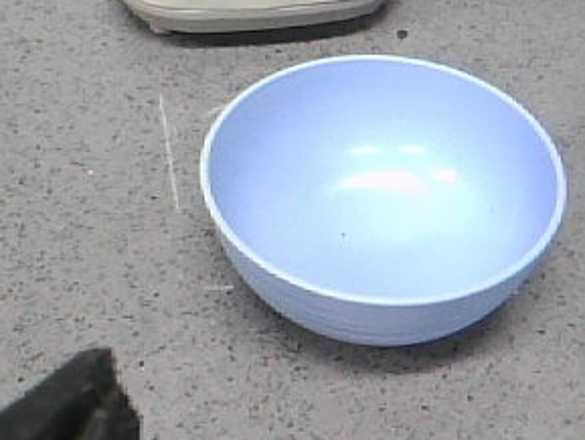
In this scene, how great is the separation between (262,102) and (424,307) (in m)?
0.119

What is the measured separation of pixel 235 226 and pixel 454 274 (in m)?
0.087

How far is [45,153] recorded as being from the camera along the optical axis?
44.6cm

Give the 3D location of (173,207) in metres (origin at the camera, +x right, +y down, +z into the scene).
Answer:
(-0.050, -0.005, 0.423)

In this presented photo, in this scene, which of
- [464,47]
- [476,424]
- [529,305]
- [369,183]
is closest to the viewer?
[476,424]

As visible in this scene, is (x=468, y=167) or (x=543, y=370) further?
(x=468, y=167)

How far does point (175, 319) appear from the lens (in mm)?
381

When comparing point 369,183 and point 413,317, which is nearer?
point 413,317

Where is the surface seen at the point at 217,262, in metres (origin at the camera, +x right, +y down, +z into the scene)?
(-0.030, 0.017, 0.401)

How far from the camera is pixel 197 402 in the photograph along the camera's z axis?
0.353m

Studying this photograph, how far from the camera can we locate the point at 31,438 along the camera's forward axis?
0.092 metres

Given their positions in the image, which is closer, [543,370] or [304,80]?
[543,370]

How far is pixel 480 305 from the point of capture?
32.7 centimetres

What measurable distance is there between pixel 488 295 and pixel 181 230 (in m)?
0.144

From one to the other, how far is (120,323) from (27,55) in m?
0.177

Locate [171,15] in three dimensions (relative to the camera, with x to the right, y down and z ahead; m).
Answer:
(-0.057, -0.098, 0.481)

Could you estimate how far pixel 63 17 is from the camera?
0.518m

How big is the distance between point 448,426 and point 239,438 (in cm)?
7.2

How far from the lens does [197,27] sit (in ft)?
1.604

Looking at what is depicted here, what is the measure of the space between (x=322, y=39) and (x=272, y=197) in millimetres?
140

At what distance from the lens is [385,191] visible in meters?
0.414

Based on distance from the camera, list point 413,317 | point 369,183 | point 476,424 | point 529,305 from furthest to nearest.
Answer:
point 369,183
point 529,305
point 476,424
point 413,317

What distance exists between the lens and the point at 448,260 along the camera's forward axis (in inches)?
15.37
